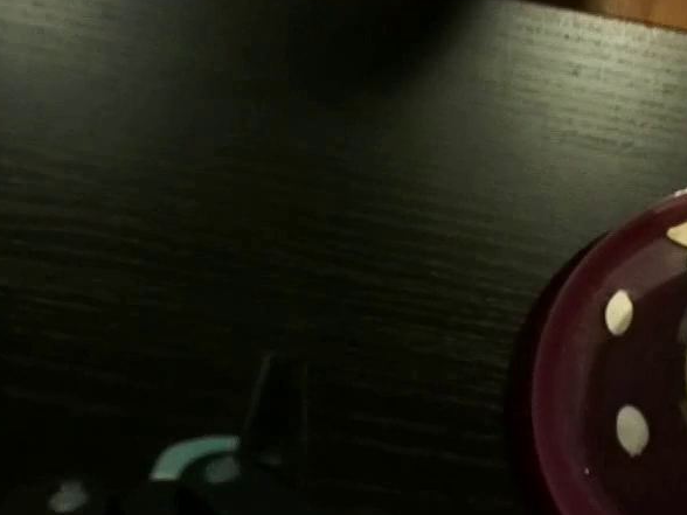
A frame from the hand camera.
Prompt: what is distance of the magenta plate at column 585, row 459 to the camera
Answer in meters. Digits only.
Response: 0.349

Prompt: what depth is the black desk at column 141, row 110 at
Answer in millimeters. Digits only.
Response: 375

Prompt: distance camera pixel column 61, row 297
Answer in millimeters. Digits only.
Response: 371

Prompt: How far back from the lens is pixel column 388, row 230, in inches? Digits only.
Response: 14.5

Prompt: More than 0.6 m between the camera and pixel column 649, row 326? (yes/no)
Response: no

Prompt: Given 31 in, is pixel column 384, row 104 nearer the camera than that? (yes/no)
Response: yes

